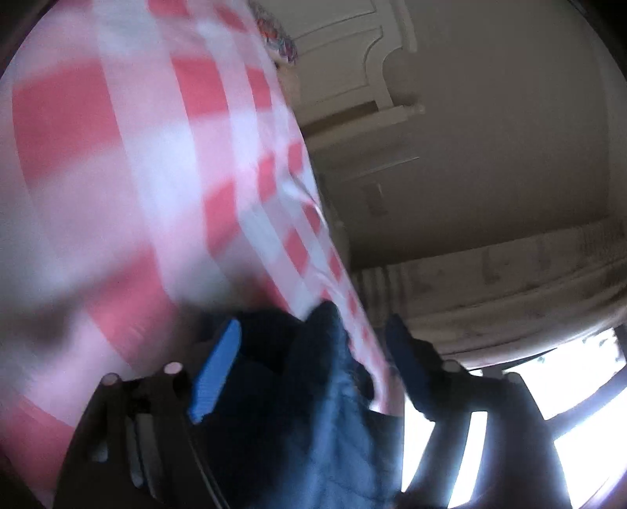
[request] Judging from the image, how far is the pale wall at (x=490, y=137) from the surface at (x=440, y=288)?
[reply] ~0.763 m
[request] Can you tell me whether the pale wall at (x=490, y=137) or the surface at (x=141, y=259) is closer to the camera?
[reply] the surface at (x=141, y=259)
[request] is the surface at (x=333, y=141) behind the surface at (x=228, y=299) depth-wise
(Y/N)
[reply] Y
[request] Taking depth into account, what's the distance between the surface at (x=333, y=141) and the surface at (x=228, y=299)?
[reply] ~0.920 m
[request] How far apart are the surface at (x=432, y=206) and the surface at (x=477, y=127) in real space, point to point?
[reply] ~0.471 m
[request] Compute the depth of the surface at (x=408, y=286) in camera coordinates.
[reply] ~1.021 m
[request] Please report the distance between the lens and the surface at (x=440, y=288).
[reply] ~0.976 m
[request] distance from camera to the surface at (x=477, y=127)?
[reply] ~0.776 m
